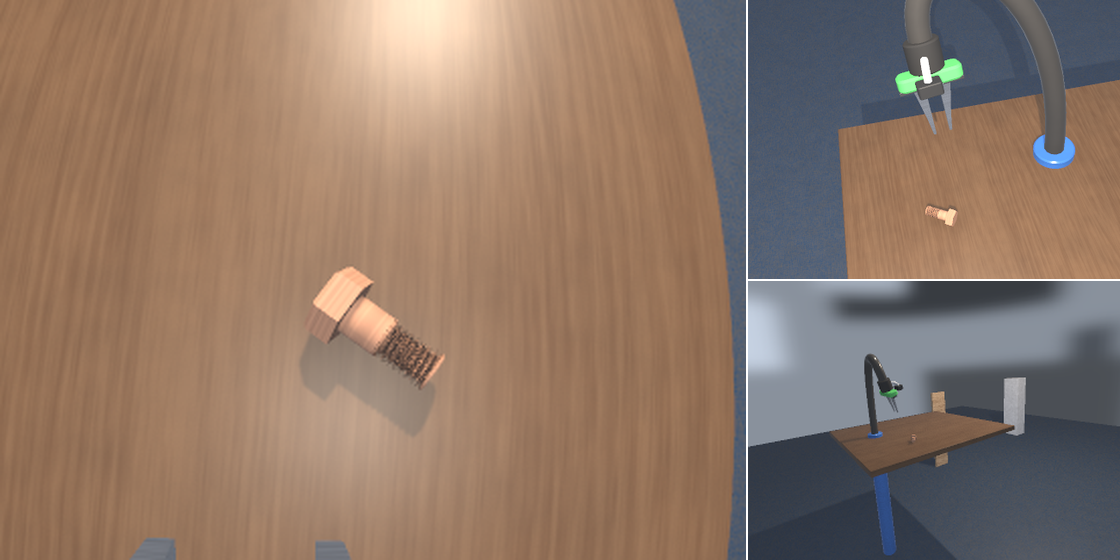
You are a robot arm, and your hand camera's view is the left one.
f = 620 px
### distance from camera to the bolt seen at x=369, y=326?
26.8cm

### How far away does the spot at pixel x=639, y=375 sit from the point where this was shot?
29.3cm

### how far away is the spot at pixel x=89, y=442 from the camera in this shot
27.3cm

### camera to the spot at pixel x=16, y=420 distance pls
27.3cm

### At what distance from the camera does the spot at pixel x=453, y=386 appear?
28.8cm

